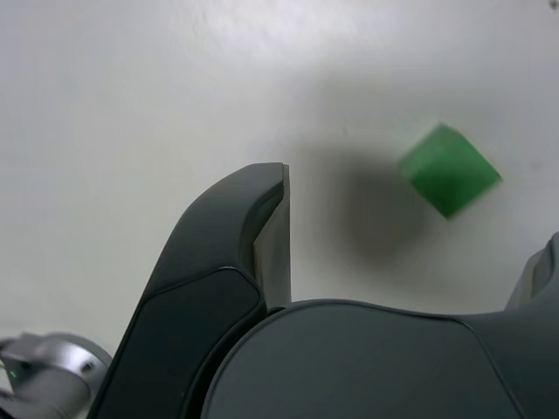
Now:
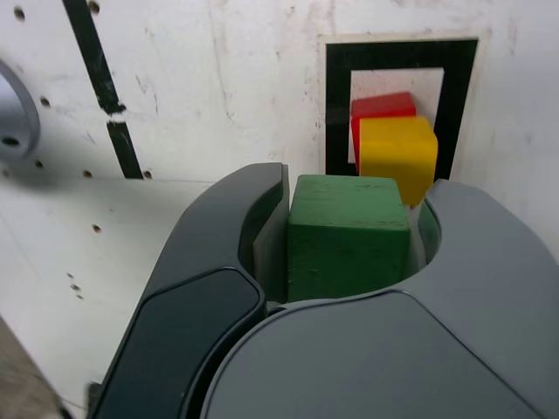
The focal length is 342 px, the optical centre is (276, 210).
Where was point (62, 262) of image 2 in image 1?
out of view
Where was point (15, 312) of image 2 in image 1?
out of view
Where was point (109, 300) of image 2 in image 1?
out of view
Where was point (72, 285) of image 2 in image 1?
out of view
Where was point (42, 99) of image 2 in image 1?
hidden
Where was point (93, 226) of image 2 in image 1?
out of view
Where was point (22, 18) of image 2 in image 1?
hidden
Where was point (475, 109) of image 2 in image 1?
out of view
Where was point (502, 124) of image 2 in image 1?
out of view
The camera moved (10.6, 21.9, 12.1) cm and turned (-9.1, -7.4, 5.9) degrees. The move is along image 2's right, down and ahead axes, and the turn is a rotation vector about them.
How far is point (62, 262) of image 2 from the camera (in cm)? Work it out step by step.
Same point in image 1: out of view, so can't triangulate
Estimated depth ≈ 39.9 cm
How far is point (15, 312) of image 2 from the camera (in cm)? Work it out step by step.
Same point in image 1: out of view, so can't triangulate
Estimated depth ≈ 47.7 cm
